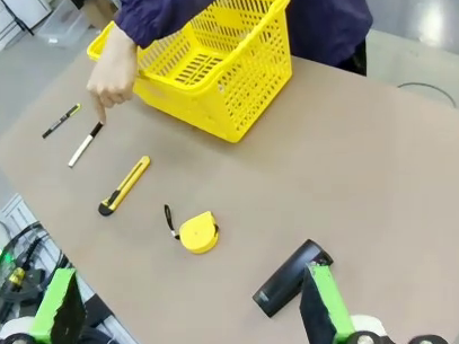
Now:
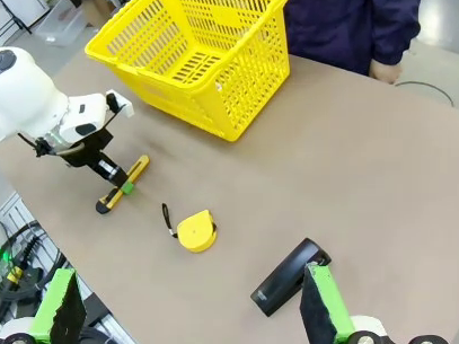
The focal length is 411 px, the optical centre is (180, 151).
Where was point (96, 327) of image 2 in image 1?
[98, 328]
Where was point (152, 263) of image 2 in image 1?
[154, 264]
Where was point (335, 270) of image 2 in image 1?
[336, 271]
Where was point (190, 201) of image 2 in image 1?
[192, 202]
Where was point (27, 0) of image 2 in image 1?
[29, 2]
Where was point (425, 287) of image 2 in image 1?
[427, 288]
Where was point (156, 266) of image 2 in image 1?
[158, 267]
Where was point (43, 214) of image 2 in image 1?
[45, 216]
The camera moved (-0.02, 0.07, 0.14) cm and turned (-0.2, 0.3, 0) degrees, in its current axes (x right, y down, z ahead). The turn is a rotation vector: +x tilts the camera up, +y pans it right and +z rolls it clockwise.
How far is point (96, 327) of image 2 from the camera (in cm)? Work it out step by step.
Match in image 1: (98, 328)
Lens distortion: too large to triangulate
Estimated depth ≈ 78.2 cm
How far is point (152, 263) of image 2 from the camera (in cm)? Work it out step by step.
Match in image 1: (154, 264)
Lens distortion: small
With the camera's turn undone = (154, 264) rotated by (0.2, -0.3, 0) degrees = (152, 262)
Shift in y = 262 − 263 = -1 px, too small to triangulate
Estimated depth ≈ 72.6 cm
